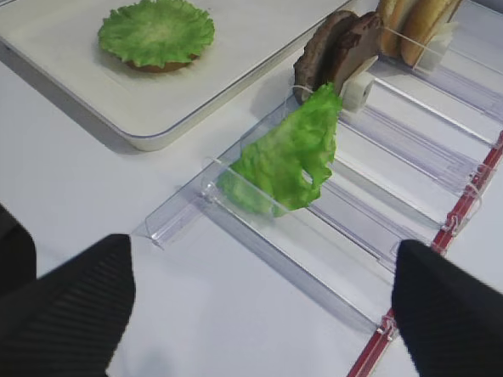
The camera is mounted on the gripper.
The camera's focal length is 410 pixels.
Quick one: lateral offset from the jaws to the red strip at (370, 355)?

6.7 centimeters right

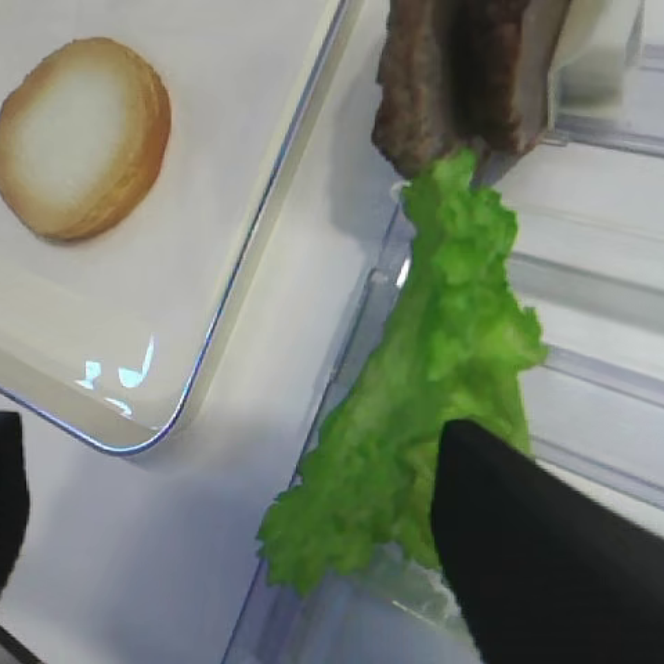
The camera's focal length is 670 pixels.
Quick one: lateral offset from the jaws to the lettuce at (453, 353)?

4.6 centimeters right

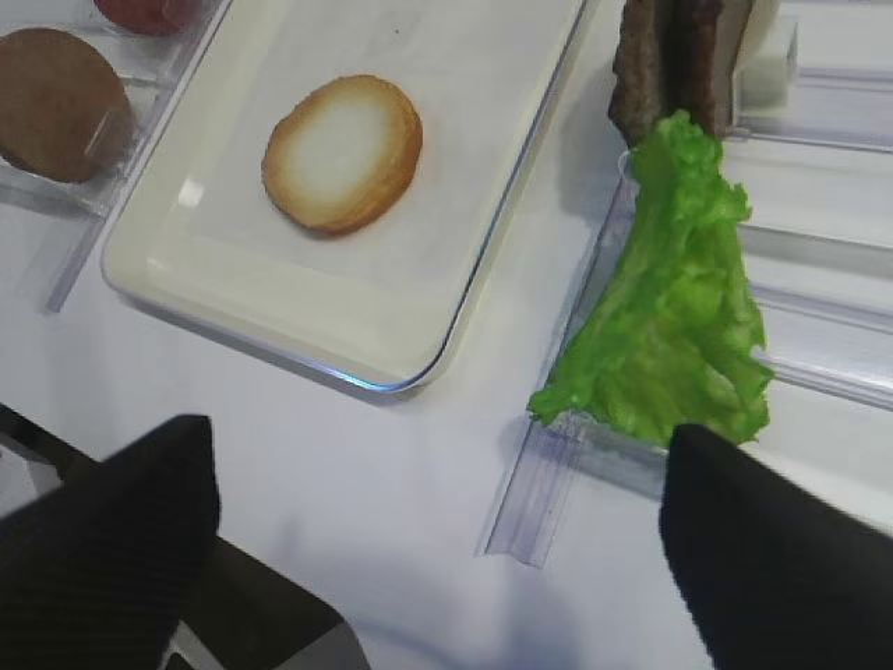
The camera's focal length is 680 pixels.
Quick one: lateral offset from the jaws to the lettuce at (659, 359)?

7.3 centimeters right

